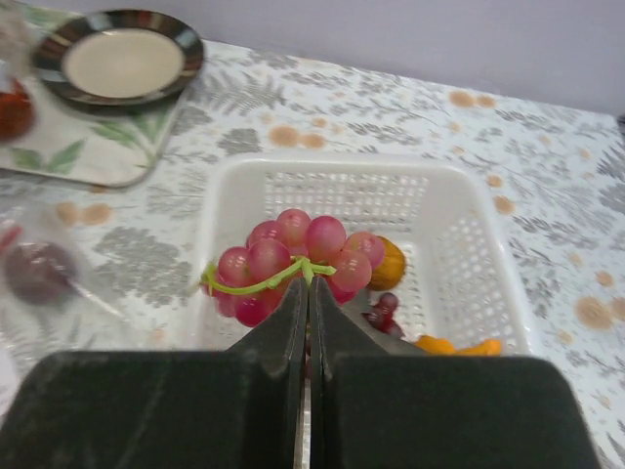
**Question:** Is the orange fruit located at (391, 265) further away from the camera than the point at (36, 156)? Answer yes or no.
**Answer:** no

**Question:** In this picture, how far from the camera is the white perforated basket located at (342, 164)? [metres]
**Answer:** The camera is 0.362 metres from the white perforated basket located at (342, 164).

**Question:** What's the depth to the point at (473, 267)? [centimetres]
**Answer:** Estimated at 35.3 centimetres.

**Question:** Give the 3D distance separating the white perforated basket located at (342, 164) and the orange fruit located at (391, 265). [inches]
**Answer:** The distance is about 4.3 inches.

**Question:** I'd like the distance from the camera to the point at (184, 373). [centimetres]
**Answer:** The point at (184, 373) sits about 3.3 centimetres away.

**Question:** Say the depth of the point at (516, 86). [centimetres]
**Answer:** 59.9 centimetres, roughly.

